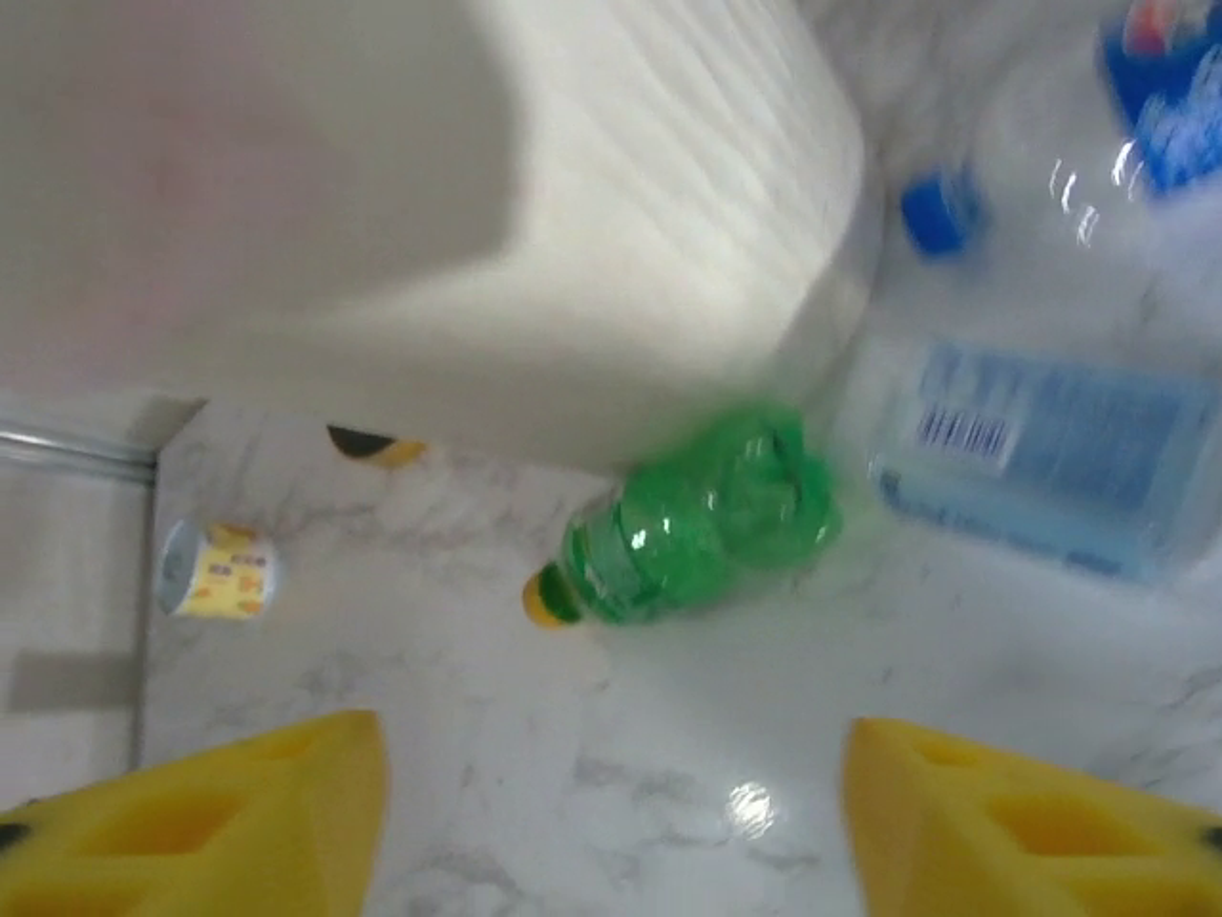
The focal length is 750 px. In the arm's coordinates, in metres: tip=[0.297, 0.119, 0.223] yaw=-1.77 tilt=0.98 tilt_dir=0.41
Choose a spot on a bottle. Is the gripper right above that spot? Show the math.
Bottle: pixel (736, 505)
Going straight down, the gripper lands at: (1037, 730)
Gap right in the picture ≈ -0.073 m
Gap up in the picture ≈ 0.076 m
Picture right, in the arm's axes = (cos(yaw), sin(yaw)) = (cos(-1.77), sin(-1.77)) = (-0.198, -0.980)
Picture up, in the arm's axes = (-sin(yaw), cos(yaw)) = (0.980, -0.198)
Move = gap right × picture right + gap up × picture up = -0.073 × (-0.198, -0.980) + 0.076 × (0.980, -0.198) = (0.089, 0.056) m
New position = tip + move = (0.297, 0.119) + (0.089, 0.056) = (0.386, 0.175) m
Length of the move = √(0.089² + 0.056²) = 0.105 m
Lined up (within 0.02 m)? 0.105 ≥ 0.02, so no
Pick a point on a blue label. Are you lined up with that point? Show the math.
Blue label: pixel (1165, 52)
Going straight down, the gripper lands at: (1037, 730)
Gap right in the picture ≈ 0.075 m
Gap up in the picture ≈ 0.178 m
Picture right, in the arm's axes = (cos(yaw), sin(yaw)) = (cos(-1.77), sin(-1.77)) = (-0.198, -0.980)
Picture up, in the arm's axes = (-sin(yaw), cos(yaw)) = (0.980, -0.198)
Move = gap right × picture right + gap up × picture up = 0.075 × (-0.198, -0.980) + 0.178 × (0.980, -0.198) = (0.160, -0.109) m
New position = tip + move = (0.297, 0.119) + (0.160, -0.109) = (0.457, 0.010) m
Length of the move = √(0.160² + (-0.109)²) = 0.194 m
Lined up (within 0.02 m)? 0.194 ≥ 0.02, so no
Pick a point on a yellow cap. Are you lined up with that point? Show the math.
Yellow cap: pixel (531, 600)
Going straight down, the gripper lands at: (1037, 730)
Gap right in the picture ≈ -0.199 m
Gap up in the picture ≈ 0.057 m
Picture right, in the arm's axes = (cos(yaw), sin(yaw)) = (cos(-1.77), sin(-1.77)) = (-0.198, -0.980)
Picture up, in the arm's axes = (-sin(yaw), cos(yaw)) = (0.980, -0.198)
Move = gap right × picture right + gap up × picture up = -0.199 × (-0.198, -0.980) + 0.057 × (0.980, -0.198) = (0.095, 0.184) m
New position = tip + move = (0.297, 0.119) + (0.095, 0.184) = (0.392, 0.303) m
Length of the move = √(0.095² + 0.184²) = 0.207 m
Lined up (within 0.02 m)? 0.207 ≥ 0.02, so no
